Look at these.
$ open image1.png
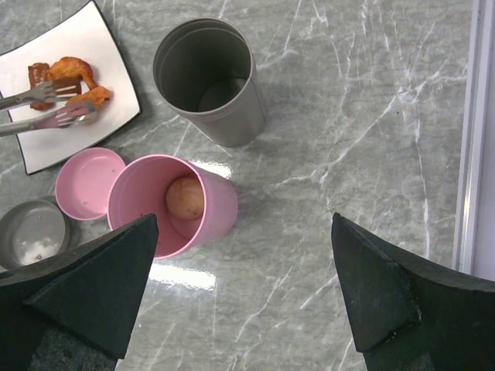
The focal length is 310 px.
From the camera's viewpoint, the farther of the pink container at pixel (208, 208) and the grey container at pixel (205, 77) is the grey container.
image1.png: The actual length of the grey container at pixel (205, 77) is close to 164 millimetres.
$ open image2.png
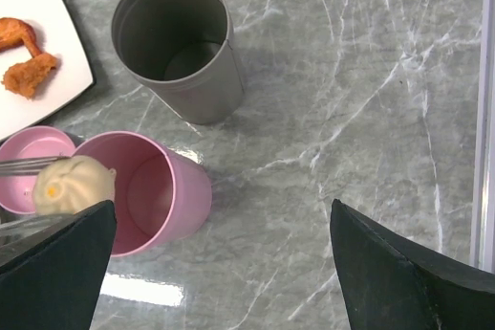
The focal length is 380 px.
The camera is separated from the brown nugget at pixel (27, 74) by 462 millimetres.
